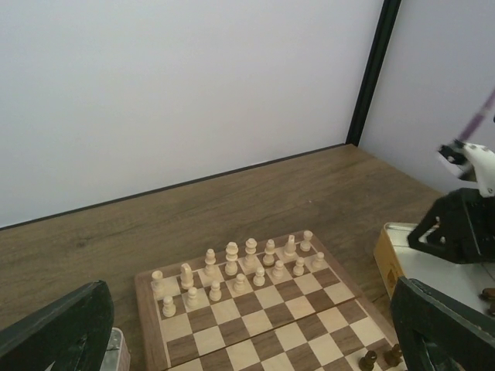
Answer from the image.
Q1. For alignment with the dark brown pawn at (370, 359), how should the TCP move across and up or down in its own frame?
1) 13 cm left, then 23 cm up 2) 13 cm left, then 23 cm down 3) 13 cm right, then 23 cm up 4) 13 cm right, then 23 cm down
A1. 4

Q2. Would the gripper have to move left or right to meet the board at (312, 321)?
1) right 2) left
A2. 1

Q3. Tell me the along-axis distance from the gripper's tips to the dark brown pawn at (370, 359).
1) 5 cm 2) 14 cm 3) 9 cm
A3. 2

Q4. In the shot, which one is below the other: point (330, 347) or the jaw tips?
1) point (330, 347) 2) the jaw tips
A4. 1

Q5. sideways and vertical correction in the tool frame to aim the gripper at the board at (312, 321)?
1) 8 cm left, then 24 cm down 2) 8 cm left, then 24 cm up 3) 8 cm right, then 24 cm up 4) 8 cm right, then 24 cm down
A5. 4

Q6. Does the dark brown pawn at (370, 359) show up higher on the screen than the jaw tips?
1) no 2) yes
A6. 1

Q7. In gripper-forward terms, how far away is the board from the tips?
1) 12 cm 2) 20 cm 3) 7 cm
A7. 2

